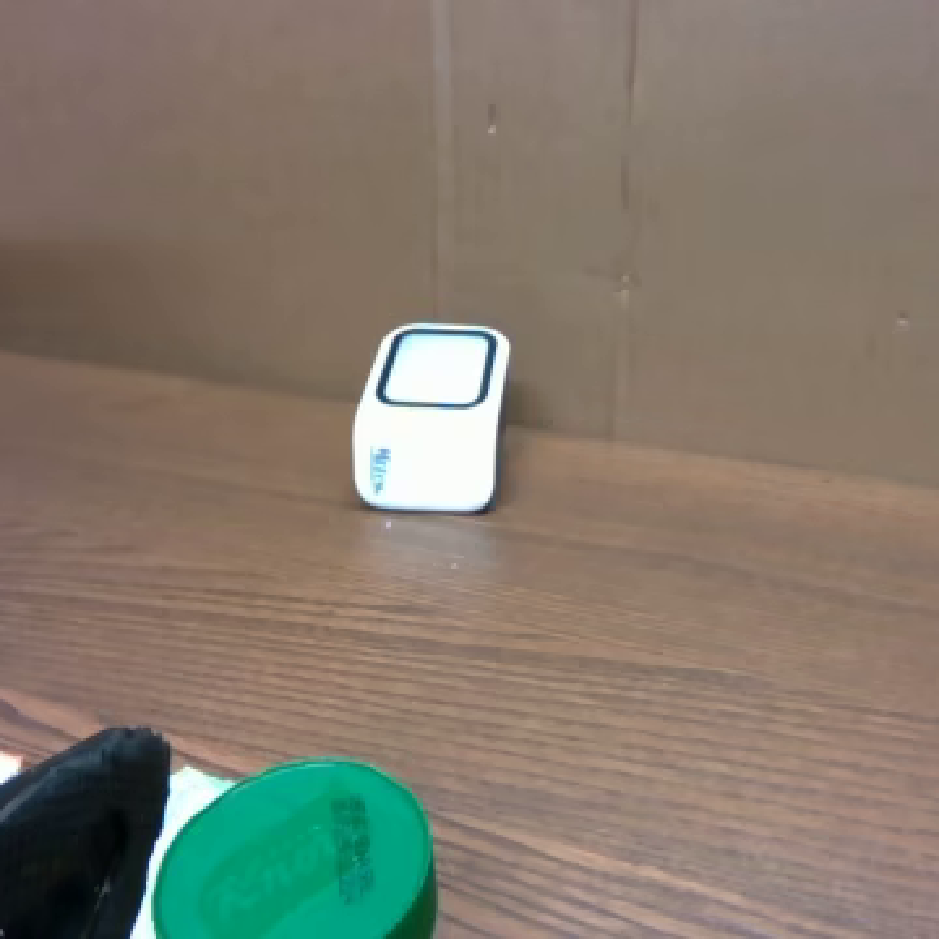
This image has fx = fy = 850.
1. Where's the jar lid relative to the claw, left or right?
1: left
2: right
1
2. How far in the gripper's pointing direction does the jar lid lie beyond the fingertips?
1: 1.8 in
2: 1.1 in
3: 3.0 in
3
